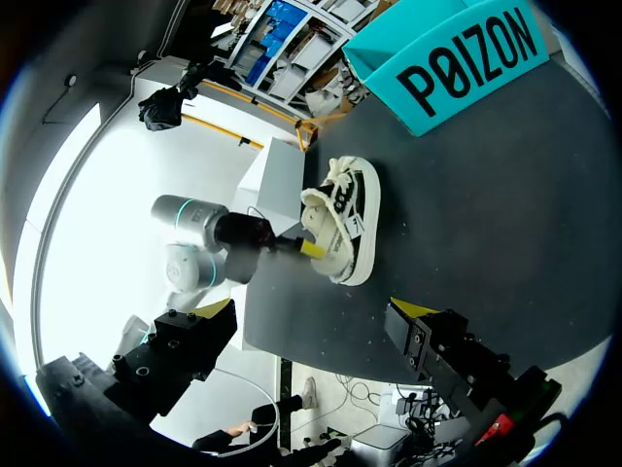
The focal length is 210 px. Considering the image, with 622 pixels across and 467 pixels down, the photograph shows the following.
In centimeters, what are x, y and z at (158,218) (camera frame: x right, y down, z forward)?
(-32.0, -2.6, 34.2)

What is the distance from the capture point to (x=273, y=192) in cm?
57.7

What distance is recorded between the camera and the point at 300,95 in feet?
7.49

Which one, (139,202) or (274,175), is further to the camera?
(139,202)

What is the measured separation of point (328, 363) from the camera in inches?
13.49

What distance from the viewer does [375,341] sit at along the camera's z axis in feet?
0.92

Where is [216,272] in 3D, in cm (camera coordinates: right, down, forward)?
(-20.9, 9.2, 40.7)

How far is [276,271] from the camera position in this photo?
0.64m

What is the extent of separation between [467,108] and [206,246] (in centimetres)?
53.4

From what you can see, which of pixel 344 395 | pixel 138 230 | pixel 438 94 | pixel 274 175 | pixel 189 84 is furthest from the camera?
pixel 189 84

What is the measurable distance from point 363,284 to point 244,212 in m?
0.69

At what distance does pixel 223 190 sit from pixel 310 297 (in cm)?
162.4

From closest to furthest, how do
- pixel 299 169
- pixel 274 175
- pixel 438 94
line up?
pixel 438 94 → pixel 274 175 → pixel 299 169

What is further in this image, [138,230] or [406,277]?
[138,230]

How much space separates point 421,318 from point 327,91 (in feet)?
8.42

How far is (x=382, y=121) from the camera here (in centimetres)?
41.9

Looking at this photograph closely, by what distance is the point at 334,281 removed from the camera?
33.5cm

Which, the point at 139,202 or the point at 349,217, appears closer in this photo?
the point at 349,217

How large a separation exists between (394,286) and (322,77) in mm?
2527

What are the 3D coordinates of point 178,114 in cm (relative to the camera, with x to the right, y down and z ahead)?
(-97.7, -85.0, 108.2)

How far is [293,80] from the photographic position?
1764mm

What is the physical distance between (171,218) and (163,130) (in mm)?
1952

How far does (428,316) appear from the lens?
7.8cm
